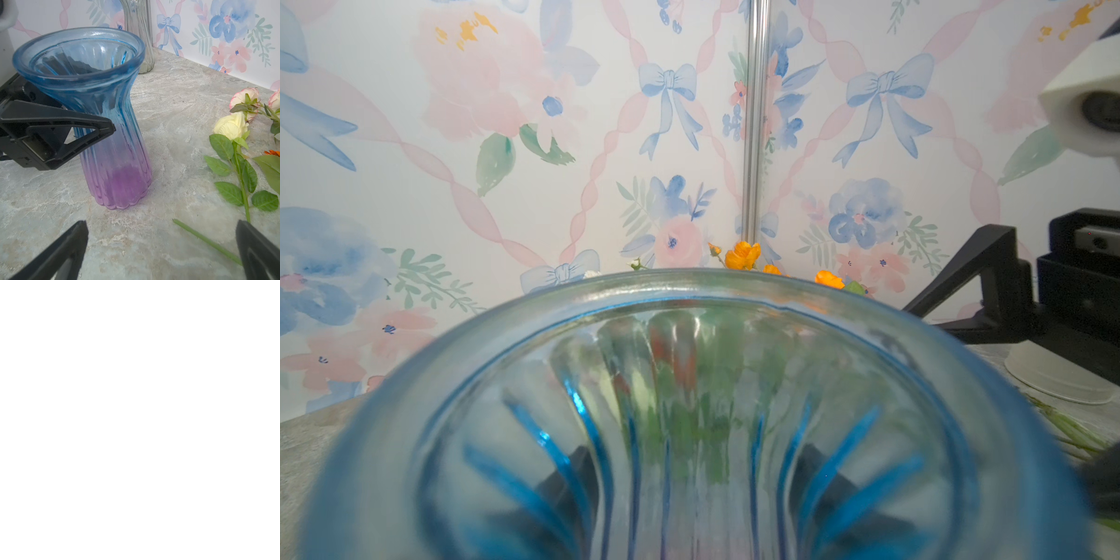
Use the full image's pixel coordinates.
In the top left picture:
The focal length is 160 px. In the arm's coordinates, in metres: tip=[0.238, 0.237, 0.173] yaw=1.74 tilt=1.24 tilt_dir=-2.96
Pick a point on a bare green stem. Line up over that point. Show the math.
Bare green stem: pixel (204, 238)
Spot straight below the gripper: (163, 270)
Offset right in the image ≈ 0.062 m
Offset up in the image ≈ 0.034 m
Image right, in the arm's axes = (cos(yaw), sin(yaw)) = (cos(1.74), sin(1.74)) = (-0.168, 0.986)
Image up, in the arm's axes = (-sin(yaw), cos(yaw)) = (-0.986, -0.168)
Move = offset right · image right + offset up · image up = 0.062 · (-0.168, 0.986) + 0.034 · (-0.986, -0.168) = (-0.044, 0.055) m
Goal = tip + move = (0.238, 0.237) + (-0.044, 0.055) = (0.194, 0.292) m
Length of the move = √((-0.044)² + 0.055²) = 0.070 m
Lined up to begin with (within 0.02 m)? 0.070 ≥ 0.02, so no
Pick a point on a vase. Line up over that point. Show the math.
Vase: pixel (119, 149)
Spot straight below the gripper: (163, 270)
Offset right in the image ≈ -0.048 m
Offset up in the image ≈ 0.091 m
Image right, in the arm's axes = (cos(yaw), sin(yaw)) = (cos(1.74), sin(1.74)) = (-0.168, 0.986)
Image up, in the arm's axes = (-sin(yaw), cos(yaw)) = (-0.986, -0.168)
Move = offset right · image right + offset up · image up = -0.048 · (-0.168, 0.986) + 0.091 · (-0.986, -0.168) = (-0.082, -0.063) m
Goal = tip + move = (0.238, 0.237) + (-0.082, -0.063) = (0.156, 0.174) m
Length of the move = √((-0.082)² + (-0.063)²) = 0.103 m
Lined up to begin with (within 0.02 m)? 0.103 ≥ 0.02, so no
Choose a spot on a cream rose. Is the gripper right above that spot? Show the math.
Cream rose: pixel (231, 126)
Spot straight below the gripper: (163, 270)
Offset right in the image ≈ 0.146 m
Offset up in the image ≈ 0.214 m
Image right, in the arm's axes = (cos(yaw), sin(yaw)) = (cos(1.74), sin(1.74)) = (-0.168, 0.986)
Image up, in the arm's axes = (-sin(yaw), cos(yaw)) = (-0.986, -0.168)
Move = offset right · image right + offset up · image up = 0.146 · (-0.168, 0.986) + 0.214 · (-0.986, -0.168) = (-0.236, 0.108) m
Goal = tip + move = (0.238, 0.237) + (-0.236, 0.108) = (0.002, 0.345) m
Length of the move = √((-0.236)² + 0.108²) = 0.260 m
Lined up (within 0.02 m)? 0.260 ≥ 0.02, so no
